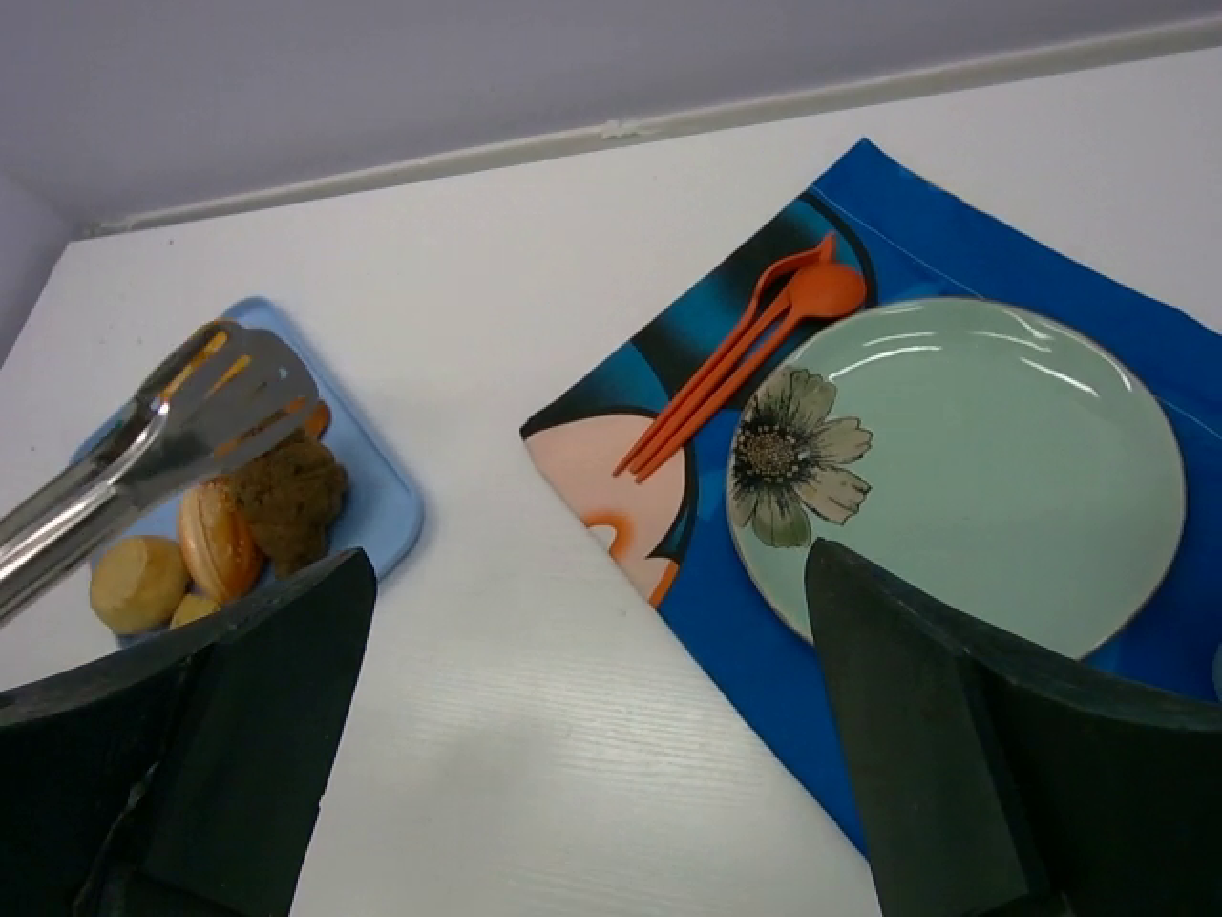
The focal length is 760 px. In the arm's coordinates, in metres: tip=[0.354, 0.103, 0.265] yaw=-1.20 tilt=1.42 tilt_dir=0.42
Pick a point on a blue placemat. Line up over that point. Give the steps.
Blue placemat: at (913, 239)
Going straight down, the gripper lands at: (781, 755)
Offset right in the image ≈ 0.112 m
Offset up in the image ≈ 0.271 m
Image right, in the arm's axes = (cos(yaw), sin(yaw)) = (cos(-1.20), sin(-1.20)) = (0.362, -0.932)
Image up, in the arm's axes = (-sin(yaw), cos(yaw)) = (0.932, 0.362)
Move = offset right · image right + offset up · image up = 0.112 · (0.362, -0.932) + 0.271 · (0.932, 0.362) = (0.293, -0.006) m
New position = tip + move = (0.354, 0.103) + (0.293, -0.006) = (0.647, 0.097) m
Length of the move = √(0.293² + (-0.006)²) = 0.293 m
Lined up already (within 0.02 m)? 0.293 ≥ 0.02, so no
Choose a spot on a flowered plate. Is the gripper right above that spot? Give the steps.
Flowered plate: at (961, 440)
Going straight down, the gripper lands at: (781, 755)
Offset right in the image ≈ 0.107 m
Offset up in the image ≈ 0.137 m
Image right, in the arm's axes = (cos(yaw), sin(yaw)) = (cos(-1.20), sin(-1.20)) = (0.362, -0.932)
Image up, in the arm's axes = (-sin(yaw), cos(yaw)) = (0.932, 0.362)
Move = offset right · image right + offset up · image up = 0.107 · (0.362, -0.932) + 0.137 · (0.932, 0.362) = (0.166, -0.050) m
New position = tip + move = (0.354, 0.103) + (0.166, -0.050) = (0.520, 0.053) m
Length of the move = √(0.166² + (-0.050)²) = 0.173 m
Lined up (within 0.02 m)? 0.173 ≥ 0.02, so no
